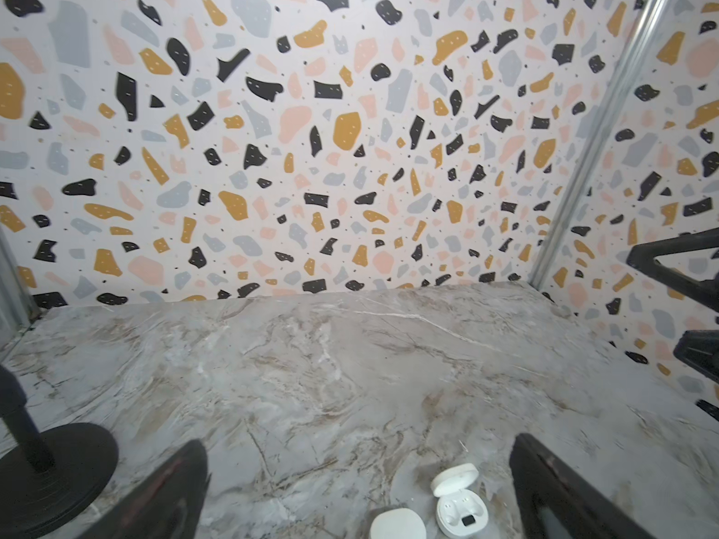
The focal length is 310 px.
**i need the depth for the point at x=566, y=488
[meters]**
It's about 0.069m away.

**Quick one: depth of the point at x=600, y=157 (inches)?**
I'd estimate 29.9in.

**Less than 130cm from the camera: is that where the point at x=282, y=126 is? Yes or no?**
Yes.

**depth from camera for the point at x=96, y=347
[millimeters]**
It's roughly 489mm from the lens.

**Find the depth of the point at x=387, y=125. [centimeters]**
Its depth is about 62.0cm.

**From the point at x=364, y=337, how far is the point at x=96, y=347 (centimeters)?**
That's roughly 45.0cm.

